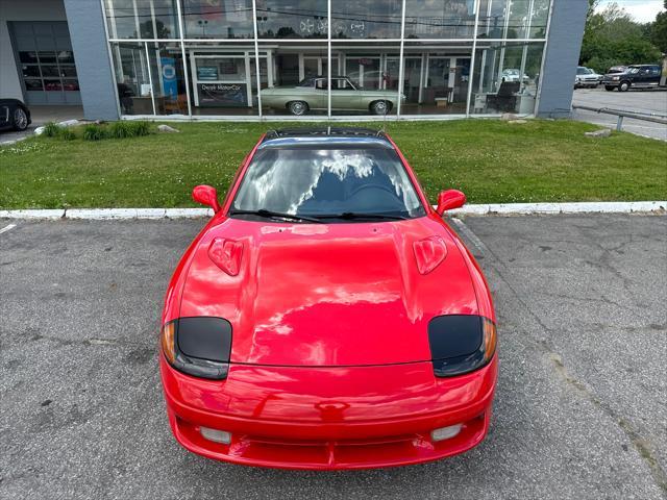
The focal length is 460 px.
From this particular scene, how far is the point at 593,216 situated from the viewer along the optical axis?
654 centimetres

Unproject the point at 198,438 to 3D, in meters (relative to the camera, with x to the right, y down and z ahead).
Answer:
(-0.64, 0.89, 2.15)

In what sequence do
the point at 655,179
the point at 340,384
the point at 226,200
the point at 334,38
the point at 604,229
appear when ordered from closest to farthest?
the point at 340,384
the point at 226,200
the point at 604,229
the point at 655,179
the point at 334,38

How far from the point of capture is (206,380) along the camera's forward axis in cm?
208

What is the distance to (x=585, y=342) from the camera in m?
3.52

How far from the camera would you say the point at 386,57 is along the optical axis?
51.5 ft

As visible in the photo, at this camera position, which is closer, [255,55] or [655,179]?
[655,179]

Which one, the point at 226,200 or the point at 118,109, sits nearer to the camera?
the point at 226,200

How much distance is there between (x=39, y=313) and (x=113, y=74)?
13.6 metres

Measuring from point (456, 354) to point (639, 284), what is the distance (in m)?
3.32

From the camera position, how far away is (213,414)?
2025 mm

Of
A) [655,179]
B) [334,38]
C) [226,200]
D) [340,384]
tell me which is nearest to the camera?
[340,384]

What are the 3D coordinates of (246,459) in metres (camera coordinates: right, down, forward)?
(-0.39, 0.95, 2.05)

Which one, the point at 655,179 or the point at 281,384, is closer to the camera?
the point at 281,384

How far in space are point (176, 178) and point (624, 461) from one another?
24.7ft

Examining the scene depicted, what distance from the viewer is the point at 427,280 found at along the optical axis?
8.36 ft

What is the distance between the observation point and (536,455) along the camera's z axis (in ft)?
8.11

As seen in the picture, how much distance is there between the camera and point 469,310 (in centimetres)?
240

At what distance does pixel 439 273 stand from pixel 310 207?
107cm

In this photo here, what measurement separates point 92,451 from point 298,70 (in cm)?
1484

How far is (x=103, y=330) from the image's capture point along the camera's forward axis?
3.66m

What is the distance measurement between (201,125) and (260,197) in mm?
12678

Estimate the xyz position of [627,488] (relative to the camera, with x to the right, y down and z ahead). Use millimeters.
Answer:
(1461, 1181, 2264)
